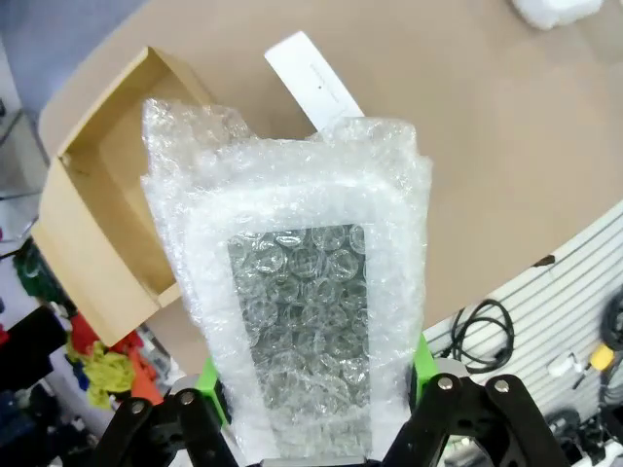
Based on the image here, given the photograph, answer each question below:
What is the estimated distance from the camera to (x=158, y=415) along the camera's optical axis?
0.299ft

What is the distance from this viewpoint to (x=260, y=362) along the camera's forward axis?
0.348 ft

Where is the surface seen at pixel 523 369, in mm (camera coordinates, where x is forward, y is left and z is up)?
(609, -432, -270)

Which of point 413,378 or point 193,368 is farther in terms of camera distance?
point 193,368

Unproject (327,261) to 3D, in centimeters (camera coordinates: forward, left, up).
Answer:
(9.6, -0.4, -0.6)

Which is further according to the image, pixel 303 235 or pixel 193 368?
pixel 193 368

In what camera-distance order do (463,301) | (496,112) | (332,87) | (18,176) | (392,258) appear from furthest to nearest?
(18,176) > (463,301) > (496,112) > (332,87) > (392,258)

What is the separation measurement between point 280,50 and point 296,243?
0.296m

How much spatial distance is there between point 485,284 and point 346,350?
398mm

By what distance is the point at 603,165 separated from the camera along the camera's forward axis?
0.376 m

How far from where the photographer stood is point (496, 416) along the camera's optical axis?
82mm

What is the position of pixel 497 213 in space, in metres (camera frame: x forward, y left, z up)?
(0.411, -0.235, 0.033)

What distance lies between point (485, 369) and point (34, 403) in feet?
8.464

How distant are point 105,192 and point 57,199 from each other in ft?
0.236

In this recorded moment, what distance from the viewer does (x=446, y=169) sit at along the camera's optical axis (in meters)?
0.405

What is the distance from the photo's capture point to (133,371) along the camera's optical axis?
4.504 ft

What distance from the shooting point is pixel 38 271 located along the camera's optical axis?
129.4cm

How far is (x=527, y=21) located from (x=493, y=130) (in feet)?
0.554

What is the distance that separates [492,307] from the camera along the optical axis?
0.577 m

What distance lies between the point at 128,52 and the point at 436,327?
664mm

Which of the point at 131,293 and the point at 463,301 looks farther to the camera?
the point at 463,301

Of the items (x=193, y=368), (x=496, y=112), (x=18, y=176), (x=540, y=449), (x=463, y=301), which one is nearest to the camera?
(x=540, y=449)

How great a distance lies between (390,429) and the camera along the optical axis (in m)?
0.117
